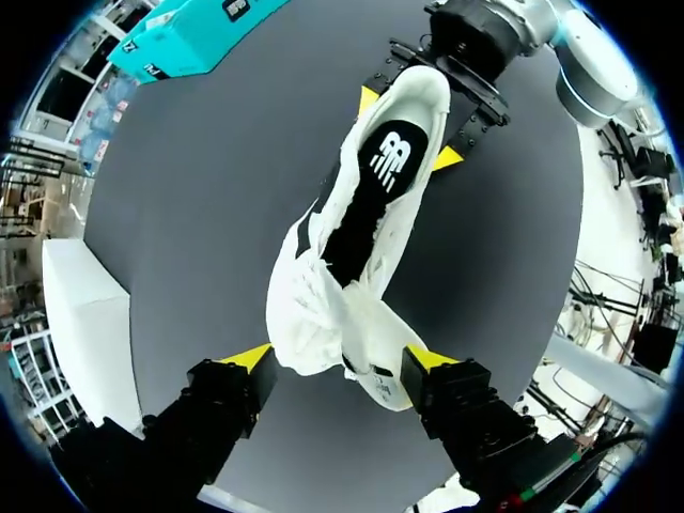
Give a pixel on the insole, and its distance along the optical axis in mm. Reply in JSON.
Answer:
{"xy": [374, 182], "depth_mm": 195}

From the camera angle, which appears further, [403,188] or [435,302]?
[435,302]

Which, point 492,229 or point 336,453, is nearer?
point 492,229

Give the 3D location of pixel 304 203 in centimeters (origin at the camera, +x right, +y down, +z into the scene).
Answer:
(-3.9, -6.4, 24.0)

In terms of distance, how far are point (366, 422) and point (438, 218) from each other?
27.8 centimetres

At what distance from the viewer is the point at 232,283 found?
25.0 cm

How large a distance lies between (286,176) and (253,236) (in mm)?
78

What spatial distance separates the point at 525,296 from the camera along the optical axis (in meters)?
0.229

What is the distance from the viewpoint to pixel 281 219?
0.794 ft

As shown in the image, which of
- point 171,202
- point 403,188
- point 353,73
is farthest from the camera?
point 171,202

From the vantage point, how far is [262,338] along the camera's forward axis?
25.1 cm

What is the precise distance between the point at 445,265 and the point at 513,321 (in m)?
0.139

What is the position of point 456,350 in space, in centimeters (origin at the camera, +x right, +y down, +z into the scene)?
(14.5, 10.9, 23.8)

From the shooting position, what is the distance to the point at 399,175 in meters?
0.189

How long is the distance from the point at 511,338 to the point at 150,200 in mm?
573

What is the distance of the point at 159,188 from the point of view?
251mm

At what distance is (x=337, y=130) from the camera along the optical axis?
0.233 m

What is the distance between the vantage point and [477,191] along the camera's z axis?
22.7cm
